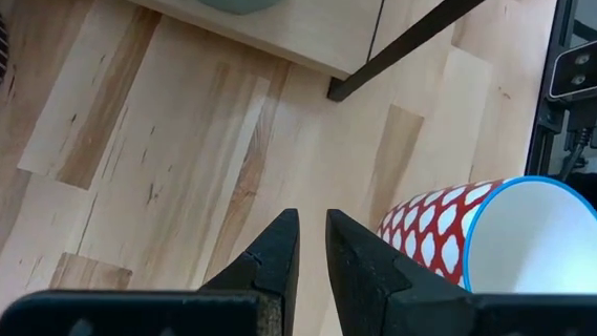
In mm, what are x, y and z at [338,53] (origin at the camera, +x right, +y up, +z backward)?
(25, 72, -213)

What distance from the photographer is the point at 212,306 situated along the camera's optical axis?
34mm

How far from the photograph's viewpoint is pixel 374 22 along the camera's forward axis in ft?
0.73

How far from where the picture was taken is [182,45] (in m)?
0.23

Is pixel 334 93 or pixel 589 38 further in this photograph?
pixel 589 38

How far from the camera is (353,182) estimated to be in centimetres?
25.6

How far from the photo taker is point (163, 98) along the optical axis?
0.23 meters

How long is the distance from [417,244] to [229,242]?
0.392 feet

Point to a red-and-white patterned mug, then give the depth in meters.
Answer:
(493,235), 0.211 meters

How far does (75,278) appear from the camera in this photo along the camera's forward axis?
20.4cm

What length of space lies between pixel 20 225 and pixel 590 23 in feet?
1.61

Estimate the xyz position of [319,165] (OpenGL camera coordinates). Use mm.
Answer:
(15, 2, -251)

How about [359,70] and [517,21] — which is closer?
[359,70]

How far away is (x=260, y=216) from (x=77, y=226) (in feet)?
0.38

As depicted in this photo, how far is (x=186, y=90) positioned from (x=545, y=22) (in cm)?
32.7

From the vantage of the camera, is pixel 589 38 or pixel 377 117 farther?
pixel 589 38

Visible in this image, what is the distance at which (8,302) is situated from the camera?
0.20 metres

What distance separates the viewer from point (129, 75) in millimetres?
225
